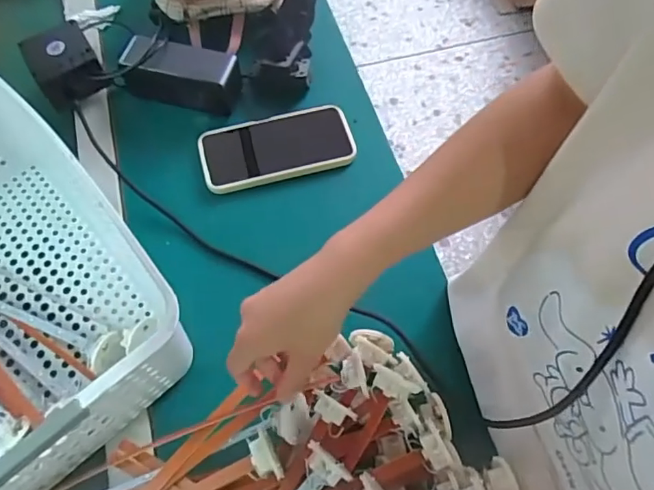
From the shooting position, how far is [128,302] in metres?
0.487

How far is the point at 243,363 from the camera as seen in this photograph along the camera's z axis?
0.368 m

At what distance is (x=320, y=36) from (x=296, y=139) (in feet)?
0.468

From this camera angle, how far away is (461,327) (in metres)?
0.475

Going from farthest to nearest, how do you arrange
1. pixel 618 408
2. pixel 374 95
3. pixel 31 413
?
pixel 374 95, pixel 31 413, pixel 618 408

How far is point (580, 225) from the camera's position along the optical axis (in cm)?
28.9

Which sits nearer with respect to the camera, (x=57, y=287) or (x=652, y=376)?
(x=652, y=376)

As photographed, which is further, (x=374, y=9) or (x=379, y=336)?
(x=374, y=9)

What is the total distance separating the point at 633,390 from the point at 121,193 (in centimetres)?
46.9

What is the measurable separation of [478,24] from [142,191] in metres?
1.537

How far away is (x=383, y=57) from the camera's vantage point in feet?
5.472

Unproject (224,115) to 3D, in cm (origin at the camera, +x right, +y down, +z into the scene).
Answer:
(-11.8, -14.9, 58.8)

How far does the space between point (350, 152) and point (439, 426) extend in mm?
296

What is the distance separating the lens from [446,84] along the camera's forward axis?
1614 millimetres

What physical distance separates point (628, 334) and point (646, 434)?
0.049 metres

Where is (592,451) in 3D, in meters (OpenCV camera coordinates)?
(0.153, 0.119, 0.306)

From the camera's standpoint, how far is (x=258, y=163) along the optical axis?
1.819ft

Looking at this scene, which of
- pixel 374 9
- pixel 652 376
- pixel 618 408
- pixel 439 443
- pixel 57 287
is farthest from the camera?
pixel 374 9

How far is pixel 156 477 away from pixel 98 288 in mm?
198

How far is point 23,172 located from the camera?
0.551 meters

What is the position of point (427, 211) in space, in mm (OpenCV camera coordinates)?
(64, -22, 336)

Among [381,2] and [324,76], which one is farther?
[381,2]

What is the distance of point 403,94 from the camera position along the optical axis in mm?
1589
